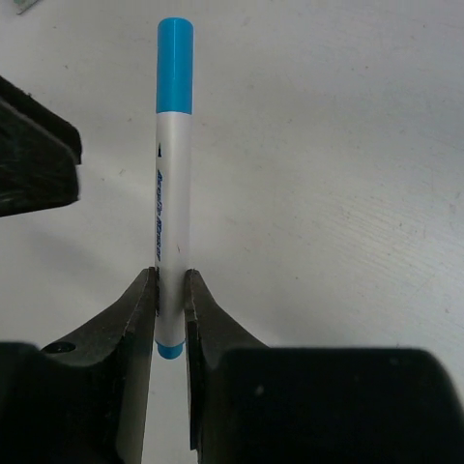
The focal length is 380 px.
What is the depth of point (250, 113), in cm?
27.9
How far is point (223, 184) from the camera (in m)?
0.281
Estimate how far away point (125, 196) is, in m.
0.312
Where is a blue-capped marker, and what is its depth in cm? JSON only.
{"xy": [175, 31], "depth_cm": 12.5}
